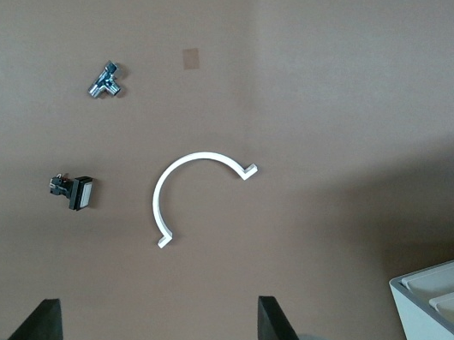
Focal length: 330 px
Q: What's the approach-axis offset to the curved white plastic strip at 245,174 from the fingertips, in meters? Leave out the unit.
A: 0.350
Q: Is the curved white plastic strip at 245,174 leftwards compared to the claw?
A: No
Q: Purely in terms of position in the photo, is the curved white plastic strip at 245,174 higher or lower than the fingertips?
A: Higher
